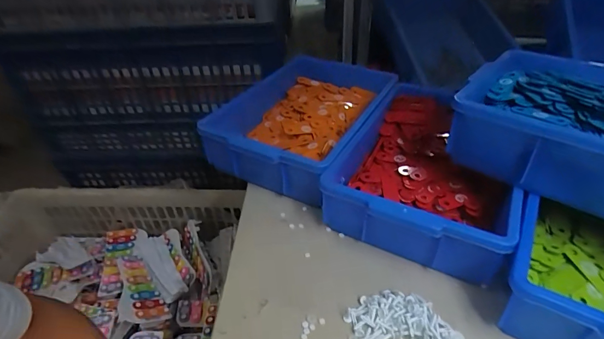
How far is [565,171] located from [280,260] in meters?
0.365

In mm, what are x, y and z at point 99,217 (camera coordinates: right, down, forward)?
(-629, 149, 1095)

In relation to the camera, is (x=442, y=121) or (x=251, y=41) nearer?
(x=442, y=121)

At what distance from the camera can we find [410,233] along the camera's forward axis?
1.425ft

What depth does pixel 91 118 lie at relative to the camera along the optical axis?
42.80 inches

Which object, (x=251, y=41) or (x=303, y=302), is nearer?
(x=303, y=302)

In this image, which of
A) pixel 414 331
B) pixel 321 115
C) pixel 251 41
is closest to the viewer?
pixel 414 331

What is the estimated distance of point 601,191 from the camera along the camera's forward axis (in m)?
0.397

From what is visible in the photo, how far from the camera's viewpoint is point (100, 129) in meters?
1.110

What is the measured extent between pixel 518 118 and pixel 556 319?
0.699 feet

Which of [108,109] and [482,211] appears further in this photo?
[108,109]

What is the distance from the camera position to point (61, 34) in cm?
92.1

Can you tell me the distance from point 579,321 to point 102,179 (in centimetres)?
132.7

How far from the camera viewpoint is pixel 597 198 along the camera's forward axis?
404 mm

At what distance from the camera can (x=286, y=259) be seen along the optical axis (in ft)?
1.614

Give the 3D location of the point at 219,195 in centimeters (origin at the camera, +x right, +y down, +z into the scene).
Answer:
(-23.9, 7.6, 102.6)

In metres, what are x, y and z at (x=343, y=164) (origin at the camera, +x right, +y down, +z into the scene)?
(0.061, -0.007, 0.521)

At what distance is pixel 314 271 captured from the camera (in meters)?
0.488

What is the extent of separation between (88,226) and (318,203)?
90.6cm

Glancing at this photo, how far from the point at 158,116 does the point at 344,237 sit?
79.8 centimetres

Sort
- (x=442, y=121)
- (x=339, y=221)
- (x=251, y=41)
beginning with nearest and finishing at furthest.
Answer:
1. (x=339, y=221)
2. (x=442, y=121)
3. (x=251, y=41)

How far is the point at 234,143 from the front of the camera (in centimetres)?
55.0

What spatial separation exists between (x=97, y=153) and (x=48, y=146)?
0.534 feet
